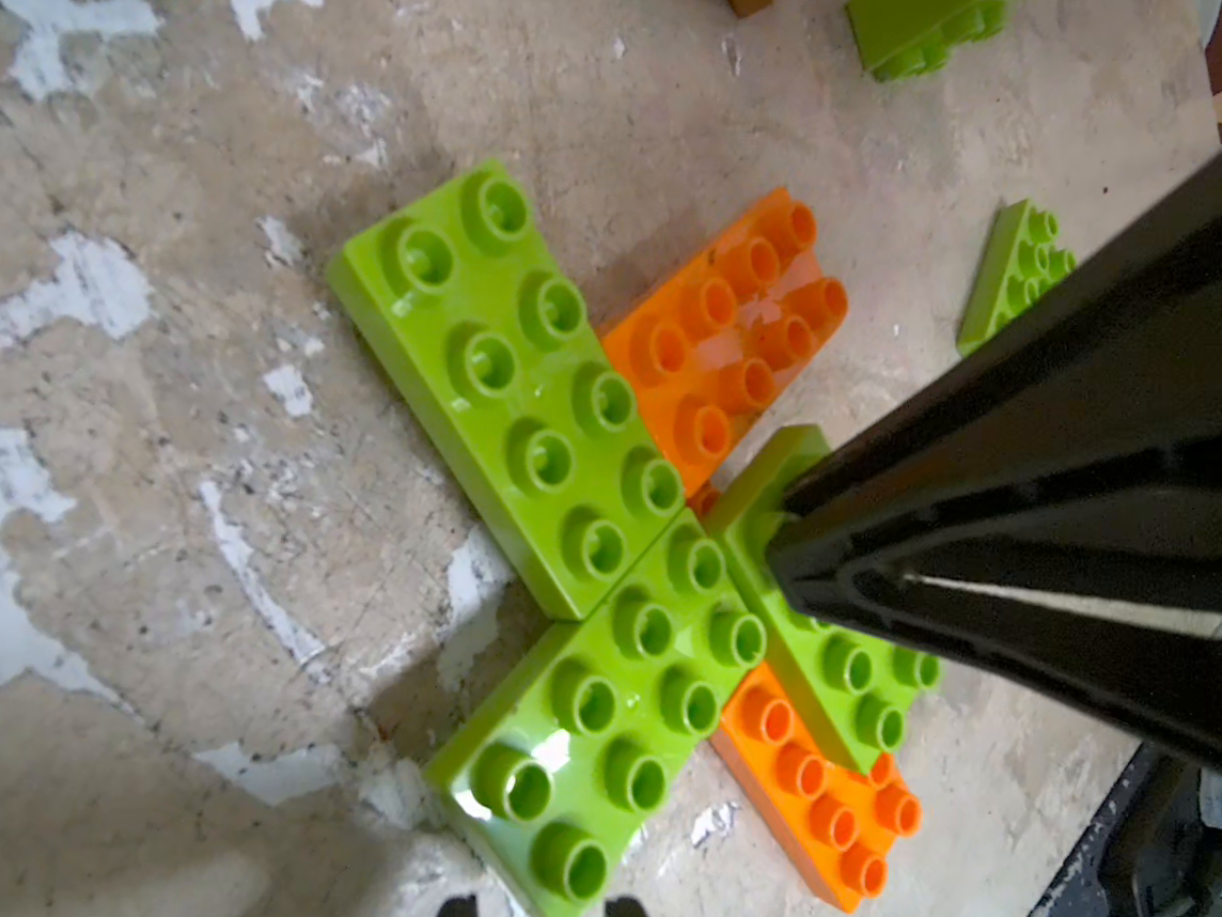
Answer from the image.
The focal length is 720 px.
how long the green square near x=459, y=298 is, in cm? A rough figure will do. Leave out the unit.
6
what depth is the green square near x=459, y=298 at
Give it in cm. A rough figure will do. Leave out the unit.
11
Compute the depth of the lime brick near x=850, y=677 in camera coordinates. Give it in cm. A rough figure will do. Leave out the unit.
15
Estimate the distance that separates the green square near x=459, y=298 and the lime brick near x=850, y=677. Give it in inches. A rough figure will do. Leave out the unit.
4
